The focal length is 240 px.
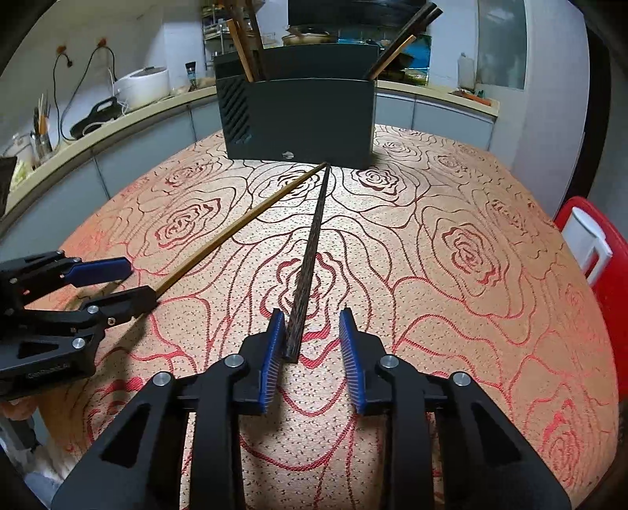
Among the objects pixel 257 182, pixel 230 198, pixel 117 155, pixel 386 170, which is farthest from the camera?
pixel 117 155

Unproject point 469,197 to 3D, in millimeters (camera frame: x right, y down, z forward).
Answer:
(191, -73, 242)

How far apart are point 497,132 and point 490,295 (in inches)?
40.83

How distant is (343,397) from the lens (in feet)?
0.331

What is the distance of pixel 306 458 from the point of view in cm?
7.9

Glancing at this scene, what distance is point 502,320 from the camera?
123mm

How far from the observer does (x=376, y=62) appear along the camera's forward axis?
18.9 centimetres

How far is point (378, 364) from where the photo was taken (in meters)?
0.077

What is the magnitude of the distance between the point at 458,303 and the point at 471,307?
0.034 feet

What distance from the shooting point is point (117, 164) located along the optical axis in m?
0.515

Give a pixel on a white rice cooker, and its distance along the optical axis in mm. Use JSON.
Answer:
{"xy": [143, 86], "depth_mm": 670}

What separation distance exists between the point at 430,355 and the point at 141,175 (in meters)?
0.870

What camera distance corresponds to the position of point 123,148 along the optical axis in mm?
516

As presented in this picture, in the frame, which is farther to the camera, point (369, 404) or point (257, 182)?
point (257, 182)

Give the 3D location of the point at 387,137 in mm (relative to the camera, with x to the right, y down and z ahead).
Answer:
(145, -228, 404)

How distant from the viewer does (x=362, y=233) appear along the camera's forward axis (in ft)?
0.623

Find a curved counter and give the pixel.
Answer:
(117, 125)

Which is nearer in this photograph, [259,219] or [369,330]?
[369,330]
